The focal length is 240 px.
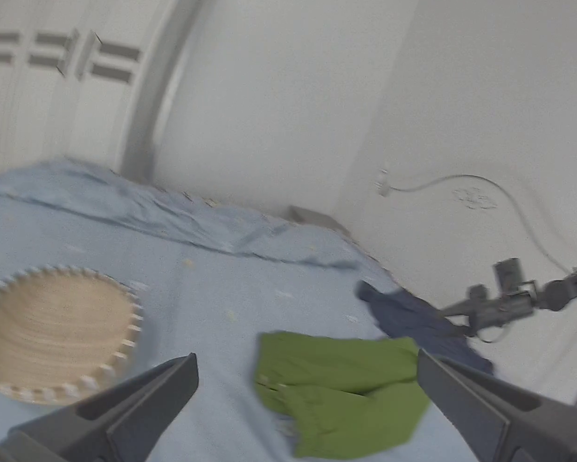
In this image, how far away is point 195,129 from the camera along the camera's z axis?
5.254 feet

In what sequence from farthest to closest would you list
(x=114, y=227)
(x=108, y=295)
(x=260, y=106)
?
(x=260, y=106) → (x=114, y=227) → (x=108, y=295)

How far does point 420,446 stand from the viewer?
32.1 centimetres

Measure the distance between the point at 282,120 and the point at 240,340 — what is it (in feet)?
5.44

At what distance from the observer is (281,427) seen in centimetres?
32.0

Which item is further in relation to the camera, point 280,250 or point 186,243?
point 280,250

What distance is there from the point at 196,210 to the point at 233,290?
0.46 meters

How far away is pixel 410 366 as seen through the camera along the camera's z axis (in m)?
0.49

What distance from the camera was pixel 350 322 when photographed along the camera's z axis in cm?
68.9

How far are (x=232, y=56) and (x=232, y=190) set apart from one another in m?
0.98

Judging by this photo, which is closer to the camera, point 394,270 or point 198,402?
point 198,402

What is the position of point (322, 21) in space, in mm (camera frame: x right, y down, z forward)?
(227, -1616, 1500)

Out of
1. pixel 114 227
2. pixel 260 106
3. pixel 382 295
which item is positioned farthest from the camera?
pixel 260 106

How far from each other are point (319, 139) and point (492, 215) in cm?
140.1

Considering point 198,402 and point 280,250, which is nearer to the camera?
point 198,402

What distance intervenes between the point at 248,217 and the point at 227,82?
112.4 centimetres

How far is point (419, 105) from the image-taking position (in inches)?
54.21

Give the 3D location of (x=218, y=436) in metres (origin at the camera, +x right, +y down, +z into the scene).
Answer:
(-0.106, 0.293, 0.277)

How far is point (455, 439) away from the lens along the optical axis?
339 mm

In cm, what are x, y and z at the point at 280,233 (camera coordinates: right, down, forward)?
(-3.6, 1.0, 103.5)

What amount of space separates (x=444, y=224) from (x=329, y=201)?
3.861 ft

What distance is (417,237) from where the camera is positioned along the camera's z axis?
1.18 m

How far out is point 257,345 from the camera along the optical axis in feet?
1.59
